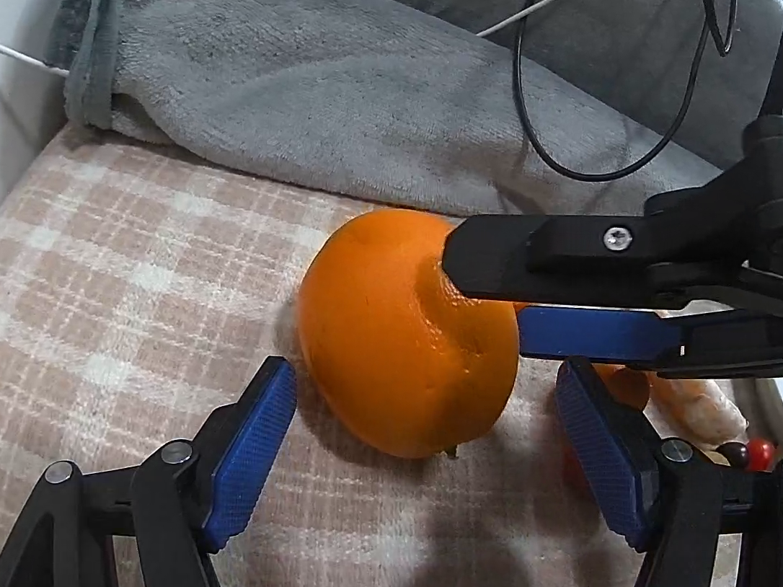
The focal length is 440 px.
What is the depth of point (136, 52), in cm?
13.3
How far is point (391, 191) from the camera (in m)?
0.20
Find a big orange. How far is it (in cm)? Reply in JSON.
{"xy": [414, 363], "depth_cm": 10.5}
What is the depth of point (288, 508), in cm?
10.7
